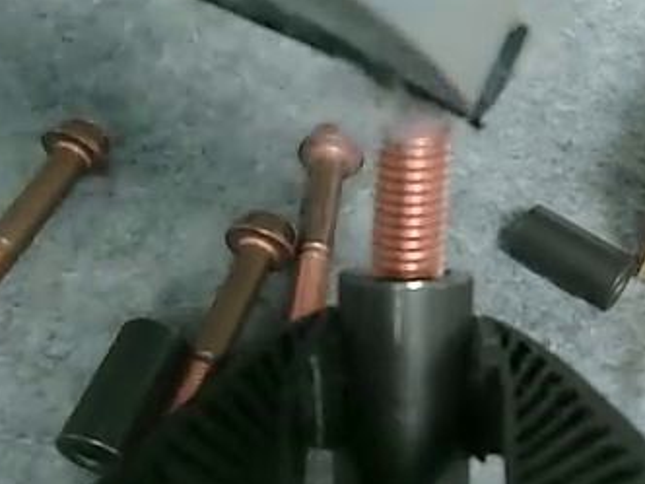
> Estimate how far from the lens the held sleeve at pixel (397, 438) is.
117 millimetres
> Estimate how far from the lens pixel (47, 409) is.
232 millimetres
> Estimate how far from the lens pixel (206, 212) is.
272 millimetres
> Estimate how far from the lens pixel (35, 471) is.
222 millimetres
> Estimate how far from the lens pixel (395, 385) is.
116 millimetres
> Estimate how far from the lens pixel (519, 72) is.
316 millimetres
